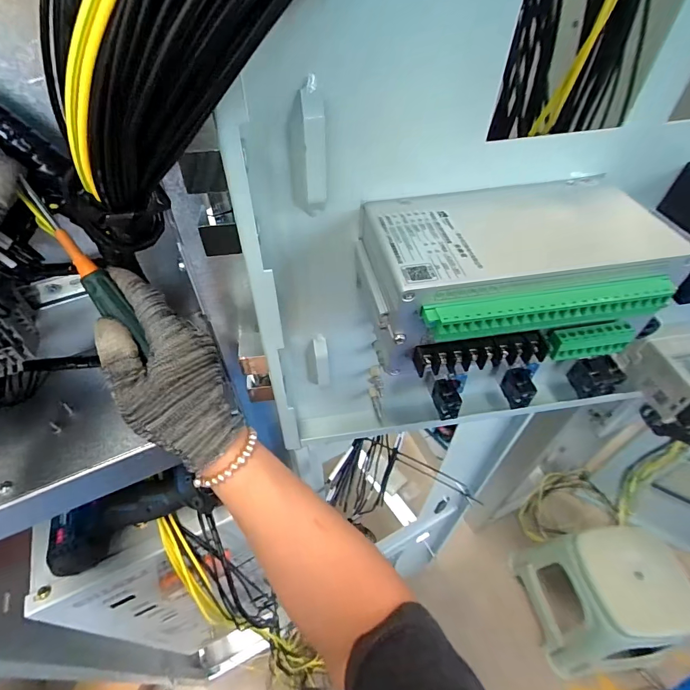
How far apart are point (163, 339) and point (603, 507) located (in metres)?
2.377

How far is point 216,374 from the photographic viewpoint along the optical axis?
0.296m

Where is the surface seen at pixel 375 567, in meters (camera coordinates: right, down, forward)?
(0.020, 0.168, 0.321)

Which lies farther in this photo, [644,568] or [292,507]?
[644,568]

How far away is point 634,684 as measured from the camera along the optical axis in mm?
1818

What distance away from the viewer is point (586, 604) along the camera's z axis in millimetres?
1695

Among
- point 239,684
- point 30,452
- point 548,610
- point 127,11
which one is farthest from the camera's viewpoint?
point 548,610

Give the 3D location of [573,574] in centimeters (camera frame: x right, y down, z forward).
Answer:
(85.2, 86.3, 168.0)

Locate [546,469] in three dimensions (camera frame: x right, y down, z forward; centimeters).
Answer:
(114.9, 70.9, 250.0)

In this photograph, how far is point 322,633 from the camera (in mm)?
305

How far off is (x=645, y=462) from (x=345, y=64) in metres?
2.023

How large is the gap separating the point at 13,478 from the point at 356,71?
426 millimetres

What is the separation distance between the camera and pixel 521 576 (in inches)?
77.47

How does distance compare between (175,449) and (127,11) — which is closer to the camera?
(127,11)

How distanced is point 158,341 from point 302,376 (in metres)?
0.132

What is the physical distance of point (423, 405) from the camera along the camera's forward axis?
401mm

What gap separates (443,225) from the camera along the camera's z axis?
21.5cm

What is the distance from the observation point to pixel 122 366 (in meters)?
0.253

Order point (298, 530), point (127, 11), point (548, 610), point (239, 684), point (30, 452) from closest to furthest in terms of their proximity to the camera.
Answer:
point (127, 11) → point (298, 530) → point (30, 452) → point (239, 684) → point (548, 610)

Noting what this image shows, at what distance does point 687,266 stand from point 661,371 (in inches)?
8.90

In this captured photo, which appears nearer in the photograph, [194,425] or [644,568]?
[194,425]

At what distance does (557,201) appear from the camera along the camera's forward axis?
240 millimetres

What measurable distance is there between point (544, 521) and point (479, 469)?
46.90 inches
